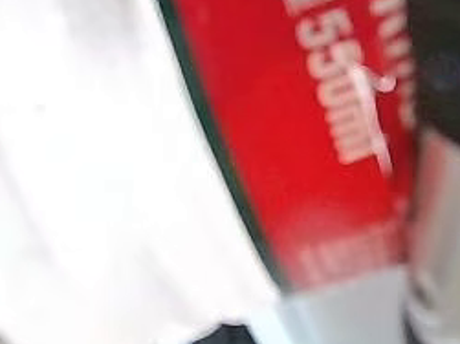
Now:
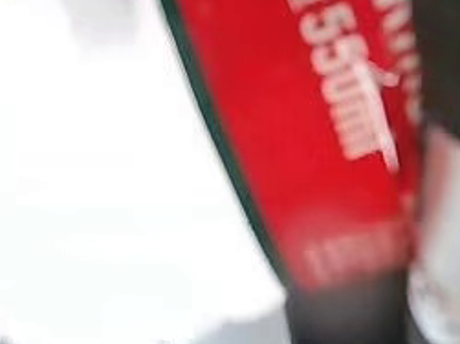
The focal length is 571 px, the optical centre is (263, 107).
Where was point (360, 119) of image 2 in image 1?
moved
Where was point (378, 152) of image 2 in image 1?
moved
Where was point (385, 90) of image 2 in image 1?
moved
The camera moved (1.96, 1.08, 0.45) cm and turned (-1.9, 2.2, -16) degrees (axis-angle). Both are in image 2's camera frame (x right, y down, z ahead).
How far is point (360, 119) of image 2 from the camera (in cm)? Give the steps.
Same point in image 1: it moved, so can't triangulate
Estimated depth ≈ 7.3 cm
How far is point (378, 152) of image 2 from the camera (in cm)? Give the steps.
Same point in image 1: it moved, so can't triangulate
Estimated depth ≈ 7.5 cm
